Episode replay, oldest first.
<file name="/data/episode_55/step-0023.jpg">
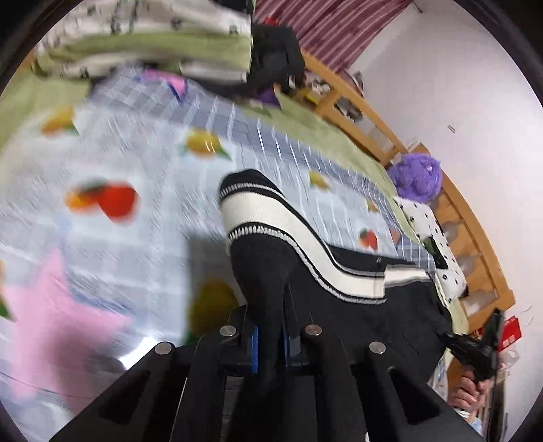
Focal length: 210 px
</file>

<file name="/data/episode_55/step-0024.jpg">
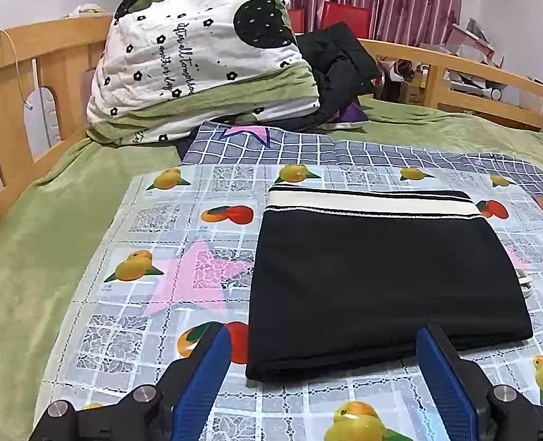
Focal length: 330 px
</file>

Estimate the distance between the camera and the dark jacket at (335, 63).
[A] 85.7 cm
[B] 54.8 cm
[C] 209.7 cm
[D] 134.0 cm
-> A
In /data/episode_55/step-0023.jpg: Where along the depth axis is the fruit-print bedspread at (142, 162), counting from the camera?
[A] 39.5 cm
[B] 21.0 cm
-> B
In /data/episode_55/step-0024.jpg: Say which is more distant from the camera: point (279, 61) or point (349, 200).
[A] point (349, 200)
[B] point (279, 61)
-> B
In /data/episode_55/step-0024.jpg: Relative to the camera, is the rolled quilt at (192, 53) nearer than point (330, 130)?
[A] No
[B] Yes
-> B
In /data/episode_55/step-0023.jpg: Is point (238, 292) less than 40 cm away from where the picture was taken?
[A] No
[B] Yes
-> B
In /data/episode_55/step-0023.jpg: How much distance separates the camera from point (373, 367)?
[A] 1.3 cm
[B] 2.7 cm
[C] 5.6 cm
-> C
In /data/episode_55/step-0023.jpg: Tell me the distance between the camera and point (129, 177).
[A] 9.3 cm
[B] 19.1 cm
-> B
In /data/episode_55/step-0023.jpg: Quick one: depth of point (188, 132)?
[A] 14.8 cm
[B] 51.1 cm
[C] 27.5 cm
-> C
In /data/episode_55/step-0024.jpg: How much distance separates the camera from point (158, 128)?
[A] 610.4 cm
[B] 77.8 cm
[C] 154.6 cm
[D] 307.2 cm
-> B
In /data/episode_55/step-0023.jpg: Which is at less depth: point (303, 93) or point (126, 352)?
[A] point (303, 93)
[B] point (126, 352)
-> B
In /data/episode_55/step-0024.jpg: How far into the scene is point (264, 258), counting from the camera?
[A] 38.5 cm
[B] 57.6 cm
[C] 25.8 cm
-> A
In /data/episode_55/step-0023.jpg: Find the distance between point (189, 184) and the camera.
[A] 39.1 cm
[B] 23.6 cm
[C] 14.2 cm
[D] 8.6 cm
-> B
